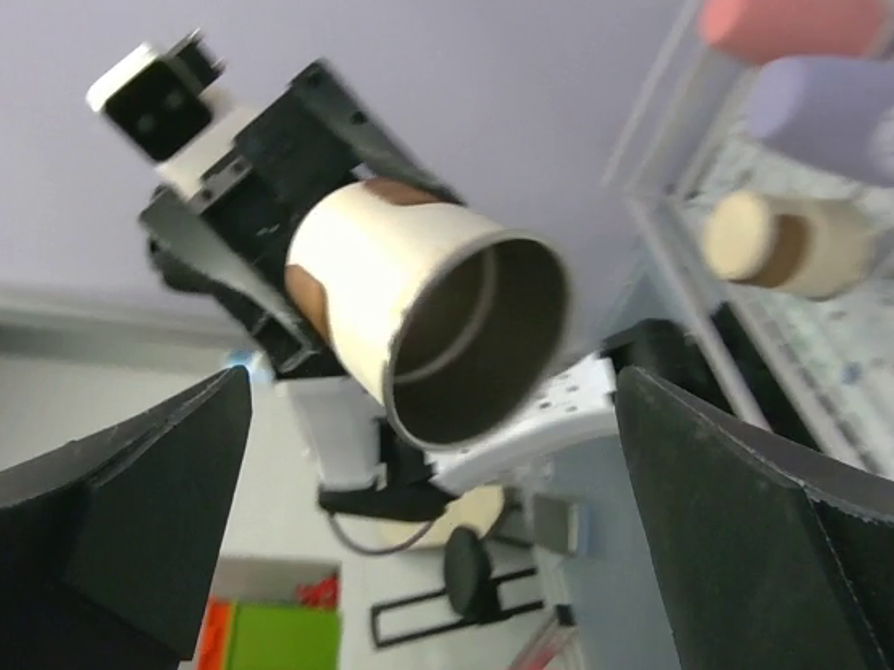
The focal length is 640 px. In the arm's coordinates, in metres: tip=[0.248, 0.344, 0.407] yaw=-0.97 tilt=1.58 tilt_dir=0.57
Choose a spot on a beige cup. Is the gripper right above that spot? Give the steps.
Beige cup: pixel (807, 247)
Going straight down, the gripper lands: right of the image
Offset right in the image ≈ -0.105 m
Offset up in the image ≈ 0.226 m
Image right, in the arm's axes = (cos(yaw), sin(yaw)) = (cos(-0.97), sin(-0.97)) = (0.565, -0.825)
Image up, in the arm's axes = (-sin(yaw), cos(yaw)) = (0.825, 0.565)
Move = offset right * image right + offset up * image up = -0.105 * (0.565, -0.825) + 0.226 * (0.825, 0.565) = (0.127, 0.214) m
Target = tip + move = (0.248, 0.344) + (0.127, 0.214) = (0.375, 0.558) m
Distance to move = sqrt(0.127^2 + 0.214^2) = 0.249 m
Lined up (within 0.02 m)? 0.249 >= 0.02, so no
